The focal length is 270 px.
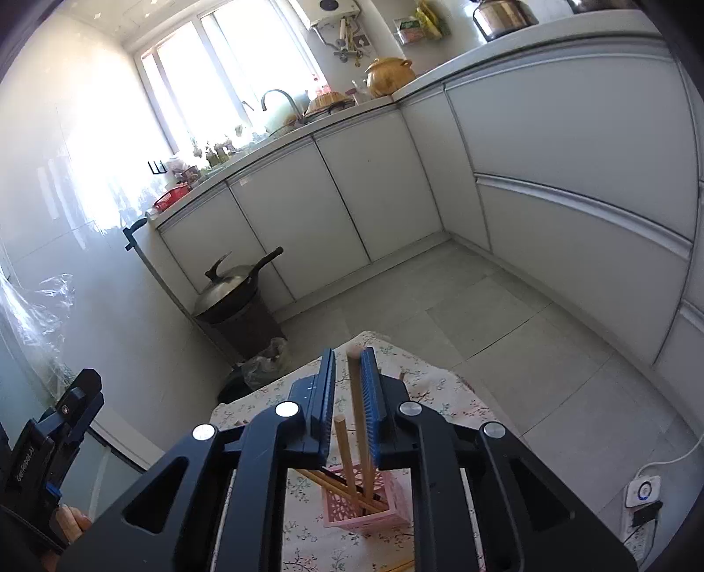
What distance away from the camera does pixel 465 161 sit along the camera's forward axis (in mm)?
792

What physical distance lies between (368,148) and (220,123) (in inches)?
42.45

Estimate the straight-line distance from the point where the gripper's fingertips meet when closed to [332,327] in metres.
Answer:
1.043

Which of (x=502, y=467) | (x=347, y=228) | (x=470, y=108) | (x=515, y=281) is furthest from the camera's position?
(x=347, y=228)

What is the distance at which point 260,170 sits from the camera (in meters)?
1.004

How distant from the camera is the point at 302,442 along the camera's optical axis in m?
0.065

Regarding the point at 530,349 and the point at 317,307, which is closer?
the point at 530,349

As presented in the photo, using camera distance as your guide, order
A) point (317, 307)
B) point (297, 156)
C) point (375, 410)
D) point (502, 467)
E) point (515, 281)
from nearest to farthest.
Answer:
point (502, 467)
point (375, 410)
point (515, 281)
point (297, 156)
point (317, 307)

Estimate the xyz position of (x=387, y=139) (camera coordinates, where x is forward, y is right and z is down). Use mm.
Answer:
(1038, 175, -659)

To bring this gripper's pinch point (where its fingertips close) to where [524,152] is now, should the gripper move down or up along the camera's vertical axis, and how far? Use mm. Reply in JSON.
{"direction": "up", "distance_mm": 384}

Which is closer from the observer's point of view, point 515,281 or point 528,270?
point 528,270

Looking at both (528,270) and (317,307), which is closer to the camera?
(528,270)

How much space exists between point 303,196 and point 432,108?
636 millimetres

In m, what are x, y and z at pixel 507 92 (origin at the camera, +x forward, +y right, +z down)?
(0.424, 0.378, -0.468)

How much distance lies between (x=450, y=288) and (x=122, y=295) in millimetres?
1222

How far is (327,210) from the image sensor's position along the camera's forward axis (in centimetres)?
113.9

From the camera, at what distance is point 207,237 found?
3.523 ft

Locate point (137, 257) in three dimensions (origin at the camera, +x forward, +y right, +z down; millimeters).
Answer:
(823, -821, -133)

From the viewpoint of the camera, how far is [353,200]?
1142 millimetres

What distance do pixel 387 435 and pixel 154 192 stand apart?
5.053ft

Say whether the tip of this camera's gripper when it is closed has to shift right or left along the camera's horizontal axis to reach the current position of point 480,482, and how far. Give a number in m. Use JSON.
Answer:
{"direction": "right", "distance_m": 0.034}

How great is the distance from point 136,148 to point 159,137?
0.404 m

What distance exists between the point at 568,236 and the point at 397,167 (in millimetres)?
804

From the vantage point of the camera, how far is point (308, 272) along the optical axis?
1.254m

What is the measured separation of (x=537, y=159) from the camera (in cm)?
47.7

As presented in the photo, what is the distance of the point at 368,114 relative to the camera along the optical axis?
3.194 feet

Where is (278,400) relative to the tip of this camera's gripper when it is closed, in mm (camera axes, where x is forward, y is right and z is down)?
(392, -146, 192)
